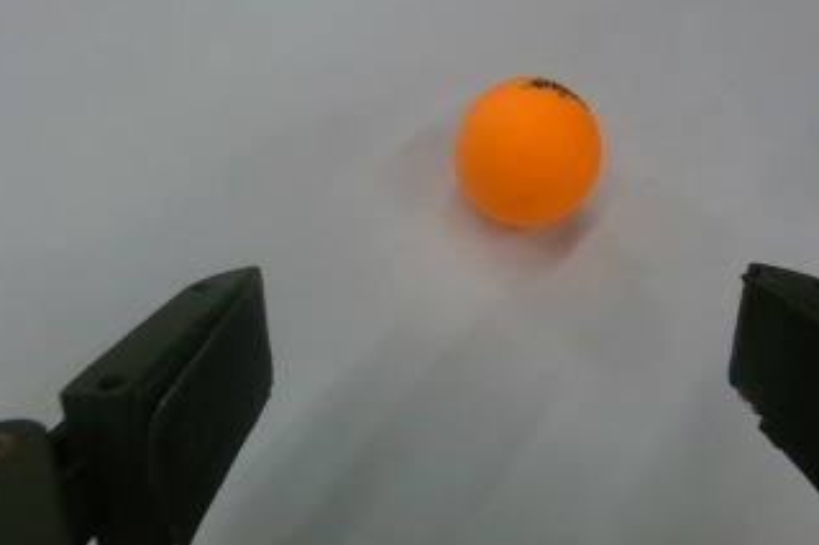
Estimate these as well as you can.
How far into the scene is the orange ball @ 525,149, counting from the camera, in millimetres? 136
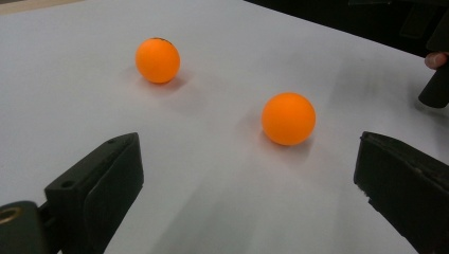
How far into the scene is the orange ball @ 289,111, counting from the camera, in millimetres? 159
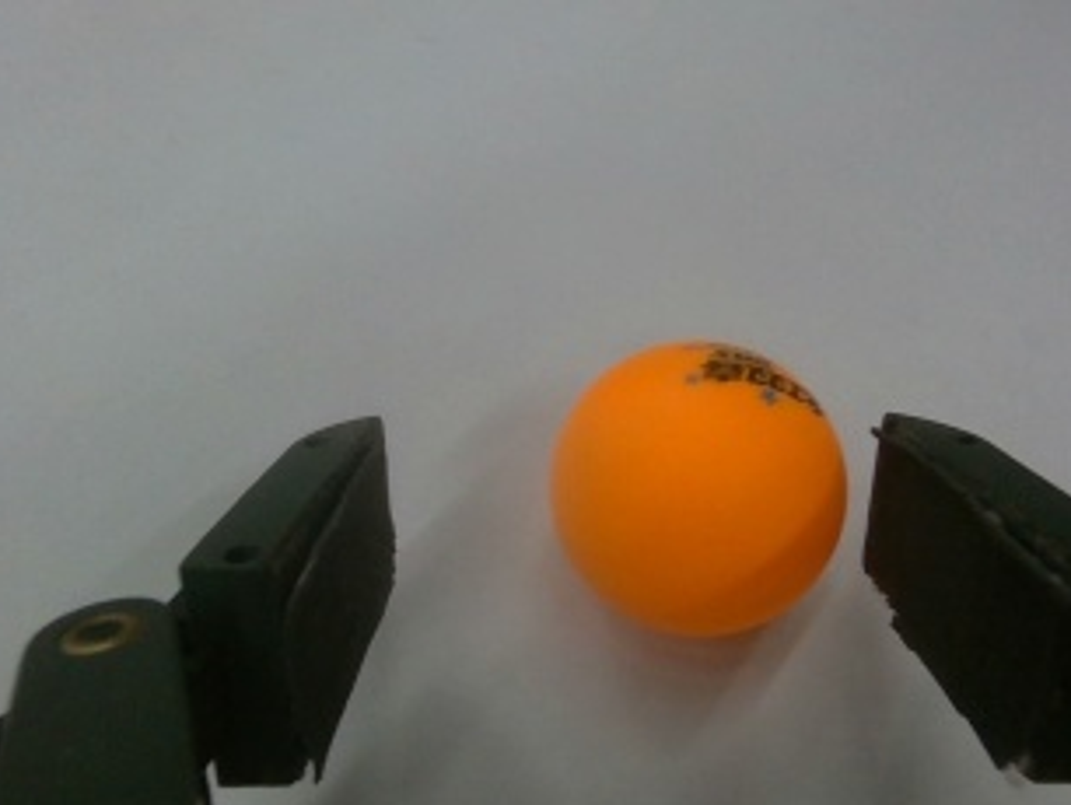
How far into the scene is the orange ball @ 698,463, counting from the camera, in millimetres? 89
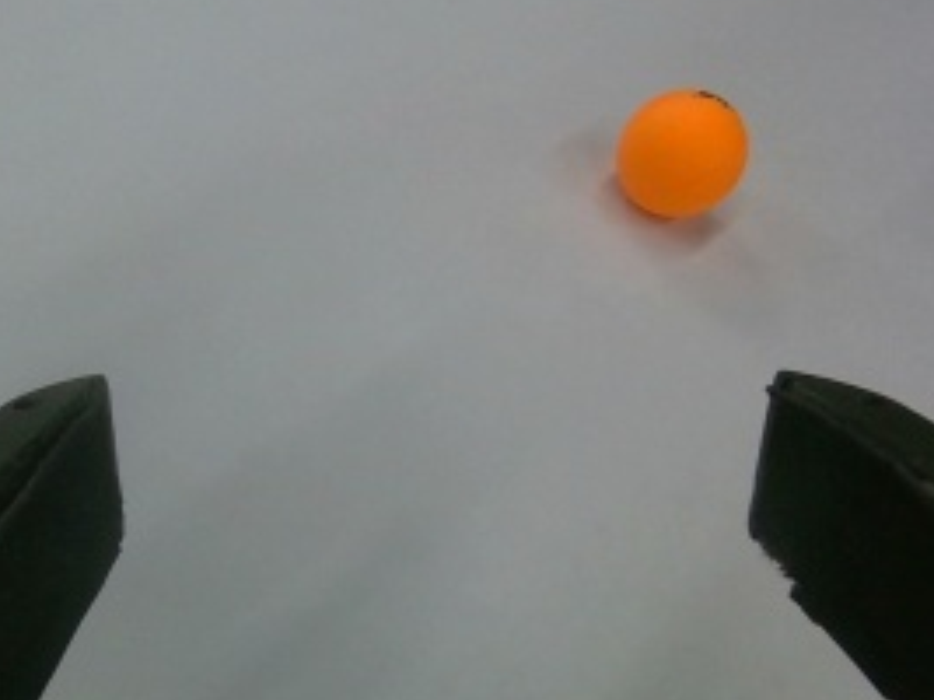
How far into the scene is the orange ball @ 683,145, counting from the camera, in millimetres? 231
